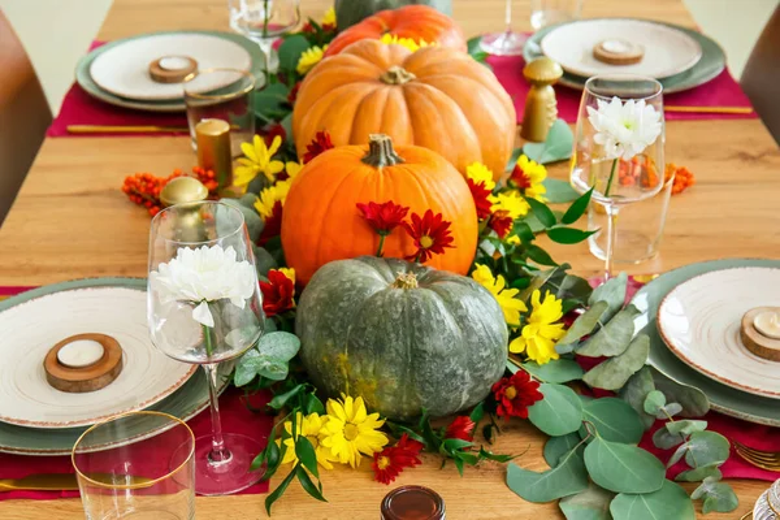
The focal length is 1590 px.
To fit around the wine glass at pixel x=207, y=319, the fingers should spread 0.3 ft.
In reality, the green pumpkin at pixel x=402, y=337 is 0.6 ft wide.
From the lens, the wine glass at pixel x=207, y=319 is about 4.0 ft away.
The longest side of the wine glass at pixel x=207, y=319 is approximately 0.7 ft.
